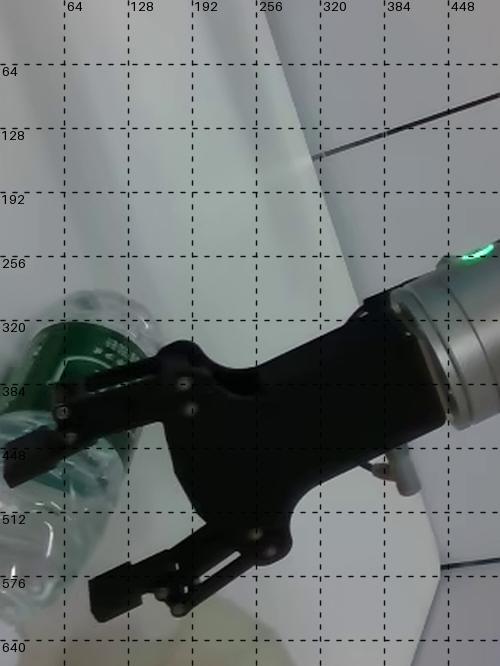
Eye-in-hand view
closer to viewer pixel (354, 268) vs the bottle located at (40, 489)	the bottle located at (40, 489)
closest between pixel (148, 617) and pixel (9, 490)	pixel (9, 490)
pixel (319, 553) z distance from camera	70.4 cm
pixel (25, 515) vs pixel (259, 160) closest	pixel (25, 515)
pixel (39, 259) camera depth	48.5 cm
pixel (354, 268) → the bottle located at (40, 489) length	58.8 cm
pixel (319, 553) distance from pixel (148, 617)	22.6 cm
